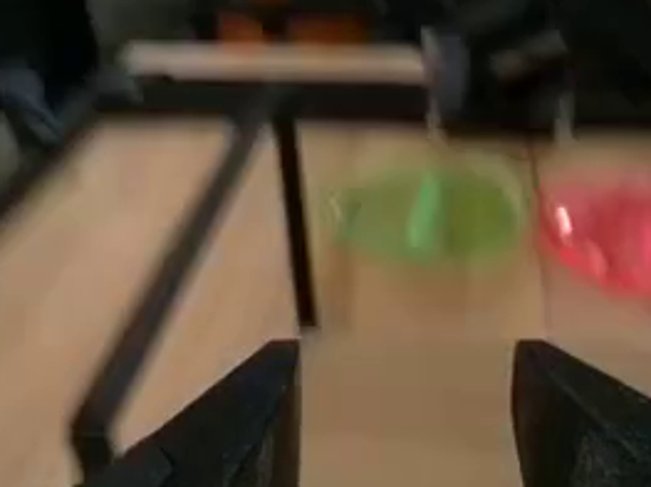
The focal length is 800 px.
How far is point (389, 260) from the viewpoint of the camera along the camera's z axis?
0.53 meters

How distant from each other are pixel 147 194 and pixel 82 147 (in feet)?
0.39

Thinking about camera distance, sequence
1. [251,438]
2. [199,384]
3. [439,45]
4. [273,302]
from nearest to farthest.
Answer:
[251,438] → [199,384] → [273,302] → [439,45]

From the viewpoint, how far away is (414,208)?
0.59 m

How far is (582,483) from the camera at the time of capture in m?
0.08

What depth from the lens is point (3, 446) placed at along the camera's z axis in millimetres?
403

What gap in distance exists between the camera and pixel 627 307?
1.549ft

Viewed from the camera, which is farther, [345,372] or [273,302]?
[273,302]

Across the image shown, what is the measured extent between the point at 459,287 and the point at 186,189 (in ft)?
0.81

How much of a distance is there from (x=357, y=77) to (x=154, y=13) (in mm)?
2718

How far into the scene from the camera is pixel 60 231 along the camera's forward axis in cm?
58.4

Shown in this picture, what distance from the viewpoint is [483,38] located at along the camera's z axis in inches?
12.01

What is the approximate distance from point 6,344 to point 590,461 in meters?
0.45

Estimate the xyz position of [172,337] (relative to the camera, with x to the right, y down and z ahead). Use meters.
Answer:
(-0.088, 0.054, 0.466)

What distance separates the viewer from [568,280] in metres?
0.50

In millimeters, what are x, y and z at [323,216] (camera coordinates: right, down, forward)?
(-1, -20, 584)

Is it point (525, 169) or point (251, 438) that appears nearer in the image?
point (251, 438)

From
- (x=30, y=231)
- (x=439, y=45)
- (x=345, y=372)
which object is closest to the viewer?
(x=345, y=372)

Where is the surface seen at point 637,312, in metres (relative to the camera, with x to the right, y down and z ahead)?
(0.185, 0.041, 0.469)

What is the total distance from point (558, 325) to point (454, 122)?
0.28 metres

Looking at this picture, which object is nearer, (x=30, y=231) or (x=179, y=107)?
(x=30, y=231)

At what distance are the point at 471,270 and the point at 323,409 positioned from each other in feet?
0.68

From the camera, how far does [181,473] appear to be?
68 mm
